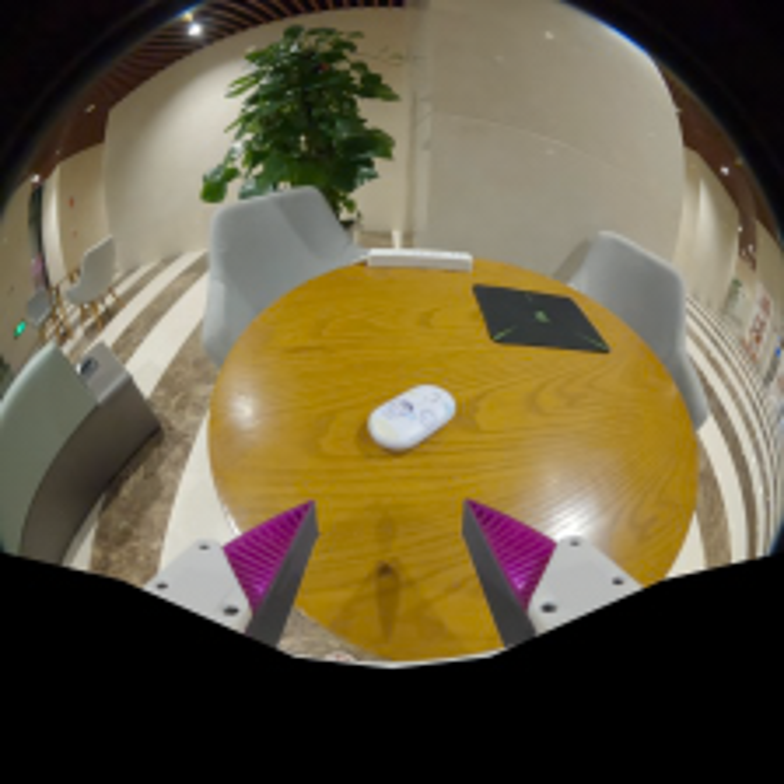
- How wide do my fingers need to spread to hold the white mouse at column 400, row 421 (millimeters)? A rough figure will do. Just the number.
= 50
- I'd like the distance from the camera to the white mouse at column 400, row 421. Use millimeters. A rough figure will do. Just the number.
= 314
